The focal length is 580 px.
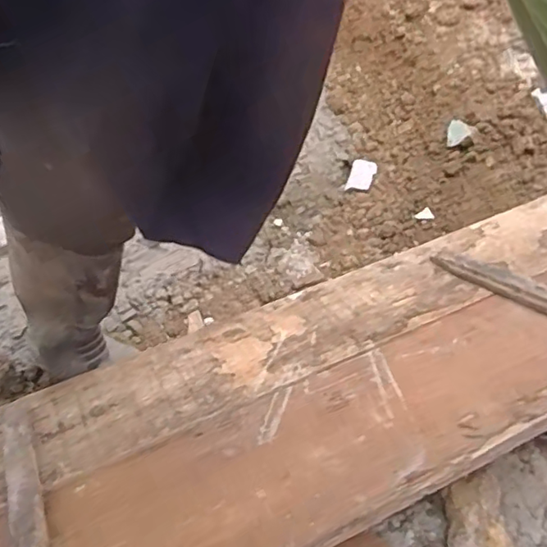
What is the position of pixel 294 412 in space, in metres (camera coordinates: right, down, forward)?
(0.022, 0.154, 0.641)

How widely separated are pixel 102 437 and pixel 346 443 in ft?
0.91

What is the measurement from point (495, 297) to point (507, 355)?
0.12 metres

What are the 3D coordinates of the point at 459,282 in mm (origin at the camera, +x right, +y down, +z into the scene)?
(256, 13, 809)

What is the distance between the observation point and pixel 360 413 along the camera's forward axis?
624 mm

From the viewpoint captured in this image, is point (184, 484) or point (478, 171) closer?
point (184, 484)

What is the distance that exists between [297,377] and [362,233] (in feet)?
1.90

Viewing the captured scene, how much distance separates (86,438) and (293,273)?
1.825 feet

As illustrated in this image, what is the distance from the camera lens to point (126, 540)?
527mm

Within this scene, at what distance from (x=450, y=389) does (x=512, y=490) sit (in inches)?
4.96

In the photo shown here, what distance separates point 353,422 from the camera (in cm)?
61.5

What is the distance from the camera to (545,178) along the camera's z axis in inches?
42.23

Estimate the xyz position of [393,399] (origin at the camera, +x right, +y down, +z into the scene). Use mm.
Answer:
(129, 136, 630)

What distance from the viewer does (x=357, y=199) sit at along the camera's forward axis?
127.2 cm

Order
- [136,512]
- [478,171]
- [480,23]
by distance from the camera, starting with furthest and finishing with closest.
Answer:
1. [480,23]
2. [478,171]
3. [136,512]

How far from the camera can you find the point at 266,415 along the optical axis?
2.112 feet

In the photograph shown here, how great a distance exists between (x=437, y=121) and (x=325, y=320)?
69.8 centimetres

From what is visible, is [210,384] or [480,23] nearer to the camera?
[210,384]

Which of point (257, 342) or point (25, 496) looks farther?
point (257, 342)

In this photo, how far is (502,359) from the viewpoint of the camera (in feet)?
2.15

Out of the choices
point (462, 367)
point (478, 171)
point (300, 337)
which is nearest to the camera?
point (462, 367)

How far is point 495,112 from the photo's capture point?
1.20 m

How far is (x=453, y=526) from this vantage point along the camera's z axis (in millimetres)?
572
